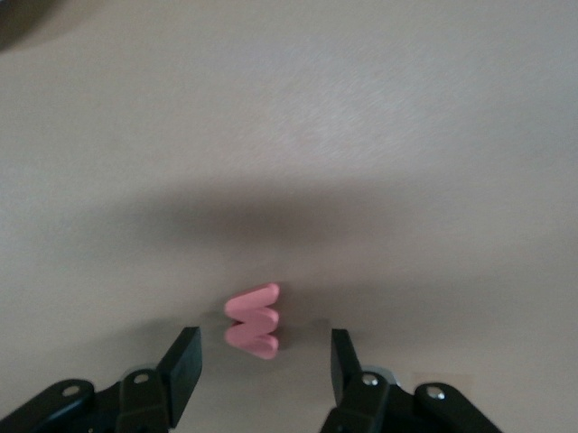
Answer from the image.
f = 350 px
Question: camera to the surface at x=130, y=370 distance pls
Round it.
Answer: 7 inches

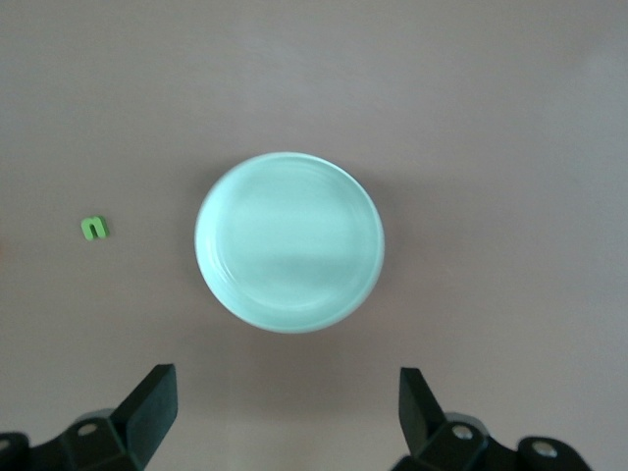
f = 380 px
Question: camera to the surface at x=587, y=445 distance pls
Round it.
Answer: 20 inches

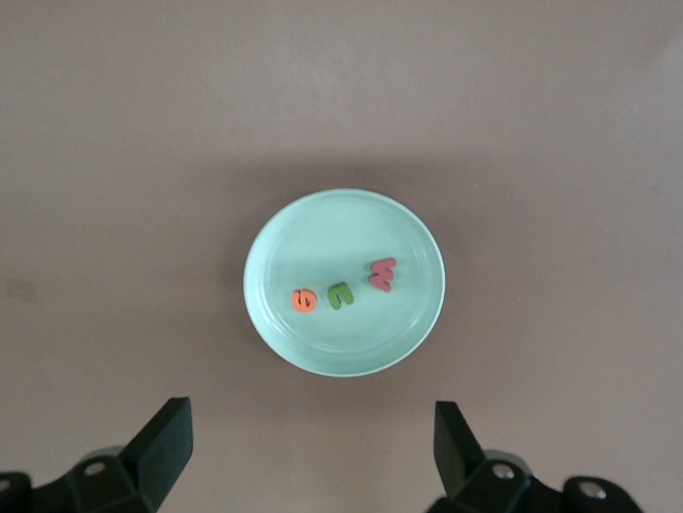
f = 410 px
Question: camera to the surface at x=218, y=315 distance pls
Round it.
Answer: 17 inches

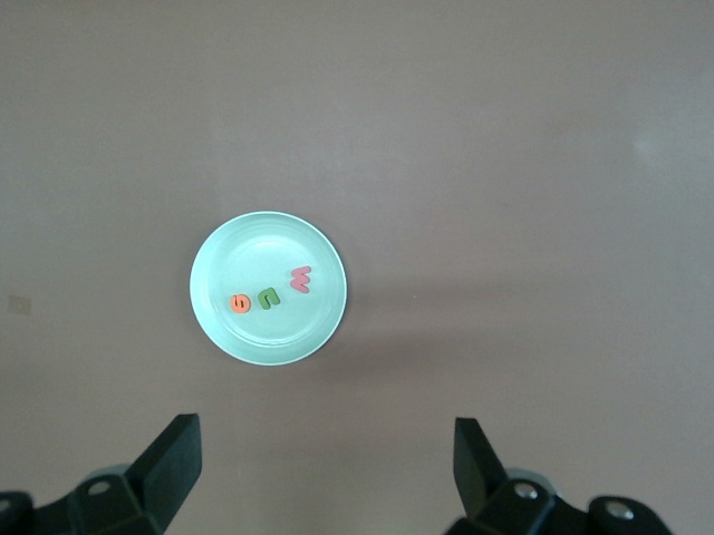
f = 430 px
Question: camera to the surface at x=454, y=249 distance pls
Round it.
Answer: 22 inches

